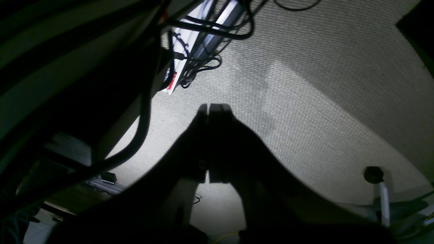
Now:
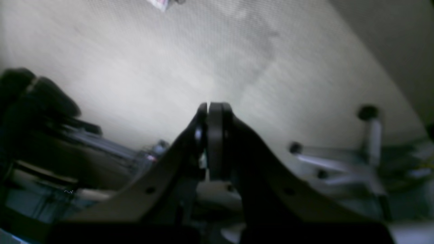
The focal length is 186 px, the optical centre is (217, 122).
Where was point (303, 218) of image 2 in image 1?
on the gripper
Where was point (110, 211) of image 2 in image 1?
on the gripper
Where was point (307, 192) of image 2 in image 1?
on the gripper
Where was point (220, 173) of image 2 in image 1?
on the gripper
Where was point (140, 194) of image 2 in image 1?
on the gripper
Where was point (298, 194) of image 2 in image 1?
on the gripper
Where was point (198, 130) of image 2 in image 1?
on the gripper
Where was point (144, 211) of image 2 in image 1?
on the gripper
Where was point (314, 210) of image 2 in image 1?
on the gripper
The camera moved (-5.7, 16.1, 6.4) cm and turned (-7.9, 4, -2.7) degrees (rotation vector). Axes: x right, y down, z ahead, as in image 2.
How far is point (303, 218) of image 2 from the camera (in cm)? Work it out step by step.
In image 1: it moves with the camera, so can't triangulate
Estimated depth ≈ 4.8 cm
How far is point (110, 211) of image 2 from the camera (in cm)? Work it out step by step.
In image 1: it moves with the camera, so can't triangulate
Estimated depth ≈ 5.0 cm
